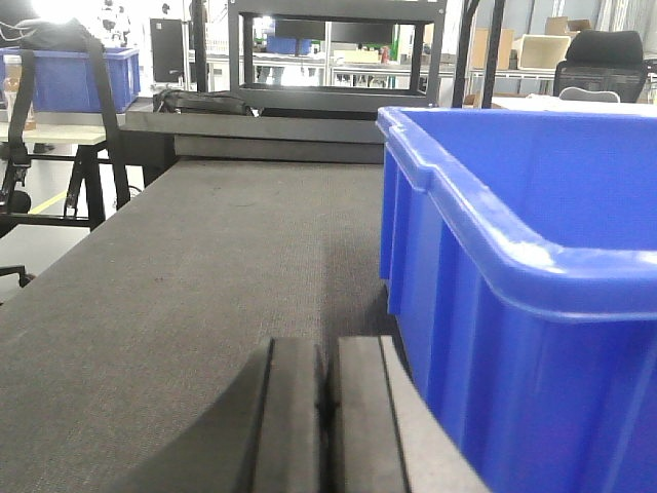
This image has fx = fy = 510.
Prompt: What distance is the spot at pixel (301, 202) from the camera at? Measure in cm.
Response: 78.6 centimeters

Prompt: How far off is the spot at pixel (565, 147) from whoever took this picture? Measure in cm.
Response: 47.4 centimeters

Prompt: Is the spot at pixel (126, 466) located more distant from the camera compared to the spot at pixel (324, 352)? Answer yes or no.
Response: no

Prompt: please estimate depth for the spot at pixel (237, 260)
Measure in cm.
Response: 57.5 centimeters

